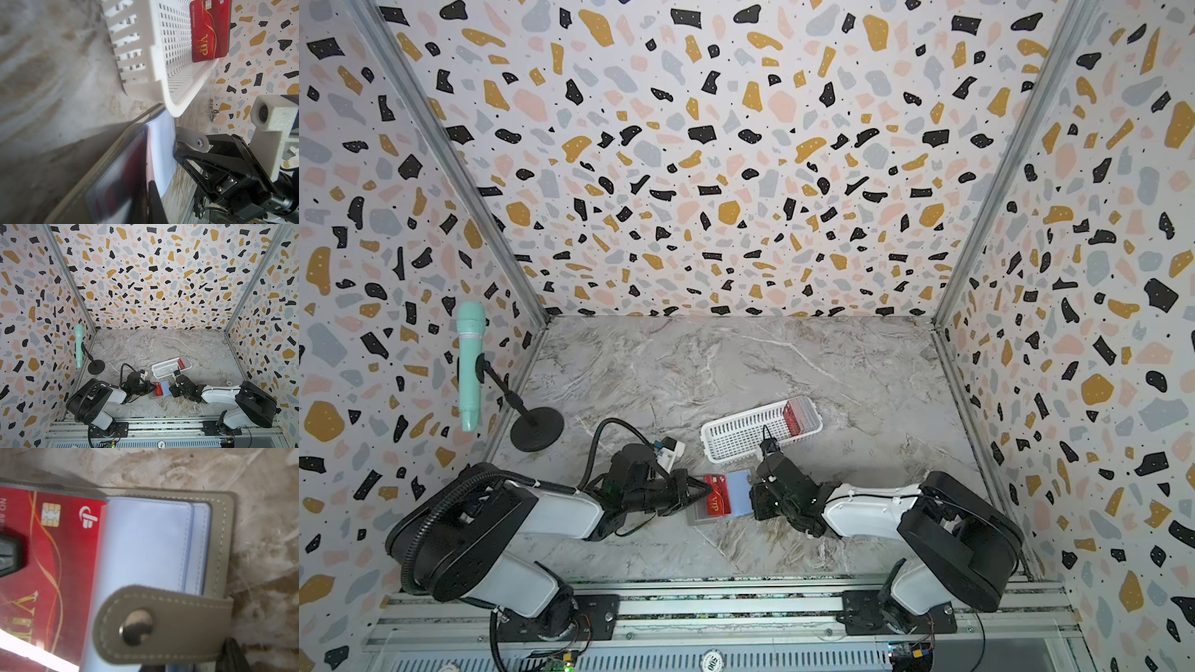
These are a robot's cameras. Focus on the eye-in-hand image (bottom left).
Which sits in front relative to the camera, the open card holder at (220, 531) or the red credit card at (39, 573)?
open card holder
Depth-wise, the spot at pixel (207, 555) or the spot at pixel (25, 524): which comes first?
spot at pixel (207, 555)
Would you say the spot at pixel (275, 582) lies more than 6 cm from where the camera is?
yes
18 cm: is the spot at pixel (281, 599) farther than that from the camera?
no
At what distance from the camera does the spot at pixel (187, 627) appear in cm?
7.2
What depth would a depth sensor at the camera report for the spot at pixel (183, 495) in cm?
10.9
